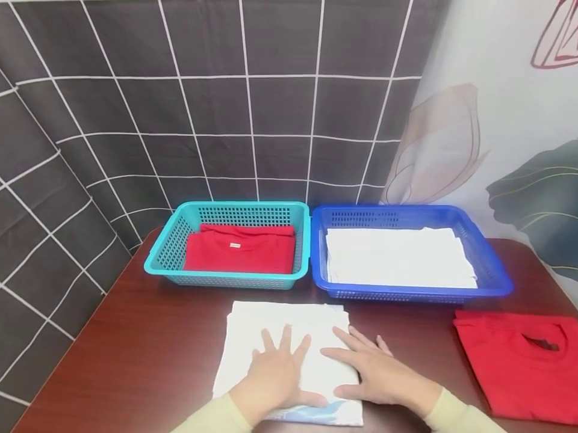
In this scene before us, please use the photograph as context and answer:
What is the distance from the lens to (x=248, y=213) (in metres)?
0.759

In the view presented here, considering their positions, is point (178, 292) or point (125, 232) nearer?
point (178, 292)

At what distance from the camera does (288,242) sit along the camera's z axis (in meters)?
0.729

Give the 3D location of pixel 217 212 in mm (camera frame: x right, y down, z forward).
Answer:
(-193, -12, 757)

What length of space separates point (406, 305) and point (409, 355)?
11.2cm

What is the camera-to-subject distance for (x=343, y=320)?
0.570m

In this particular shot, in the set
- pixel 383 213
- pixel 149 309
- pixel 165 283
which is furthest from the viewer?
pixel 383 213

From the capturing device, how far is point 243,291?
631 mm

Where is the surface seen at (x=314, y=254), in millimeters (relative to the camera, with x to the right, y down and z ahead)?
(53, 89, 600)

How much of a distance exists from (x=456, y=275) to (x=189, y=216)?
0.626 meters

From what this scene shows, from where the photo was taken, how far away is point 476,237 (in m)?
0.624

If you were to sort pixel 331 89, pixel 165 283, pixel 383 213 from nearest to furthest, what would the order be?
pixel 331 89
pixel 165 283
pixel 383 213

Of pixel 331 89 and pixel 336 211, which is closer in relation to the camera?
pixel 331 89

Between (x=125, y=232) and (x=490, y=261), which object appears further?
(x=125, y=232)

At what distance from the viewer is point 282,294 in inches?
24.69

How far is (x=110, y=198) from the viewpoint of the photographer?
2.260 ft

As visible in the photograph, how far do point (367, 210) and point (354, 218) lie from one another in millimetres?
40

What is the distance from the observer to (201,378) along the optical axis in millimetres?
485

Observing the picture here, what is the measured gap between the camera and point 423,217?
2.295ft

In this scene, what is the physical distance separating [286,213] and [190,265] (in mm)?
278

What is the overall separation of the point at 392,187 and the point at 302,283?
12.96 inches

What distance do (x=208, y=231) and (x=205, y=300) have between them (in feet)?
0.746

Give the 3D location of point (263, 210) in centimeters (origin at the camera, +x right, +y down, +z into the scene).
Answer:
(-6.8, -1.6, 74.4)
